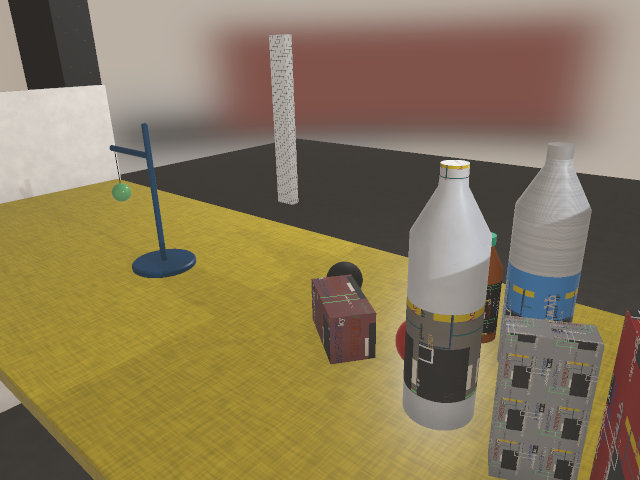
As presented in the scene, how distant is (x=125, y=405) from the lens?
648mm

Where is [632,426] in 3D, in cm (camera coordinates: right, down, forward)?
(24.4, 14.6, 39.1)

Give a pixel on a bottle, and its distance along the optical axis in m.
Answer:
(548, 242), 0.605 m

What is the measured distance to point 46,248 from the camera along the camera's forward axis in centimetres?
118.7

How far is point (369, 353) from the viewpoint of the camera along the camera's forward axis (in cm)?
72.8

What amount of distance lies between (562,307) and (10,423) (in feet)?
5.745

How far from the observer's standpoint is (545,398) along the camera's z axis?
47.7 centimetres

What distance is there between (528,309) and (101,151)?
1587 millimetres

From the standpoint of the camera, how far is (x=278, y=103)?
3685 millimetres

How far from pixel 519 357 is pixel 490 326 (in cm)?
29.4

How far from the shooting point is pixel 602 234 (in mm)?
3138

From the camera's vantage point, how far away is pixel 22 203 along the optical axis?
155.9 cm

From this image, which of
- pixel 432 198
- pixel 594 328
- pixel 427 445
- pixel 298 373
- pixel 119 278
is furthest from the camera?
pixel 119 278

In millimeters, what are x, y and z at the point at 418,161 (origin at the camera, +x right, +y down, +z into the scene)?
(1040, -829, 5278)

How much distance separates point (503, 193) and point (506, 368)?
384.8 centimetres

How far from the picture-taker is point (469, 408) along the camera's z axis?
59.4cm

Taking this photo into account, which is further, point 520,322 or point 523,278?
point 523,278

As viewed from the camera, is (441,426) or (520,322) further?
(441,426)
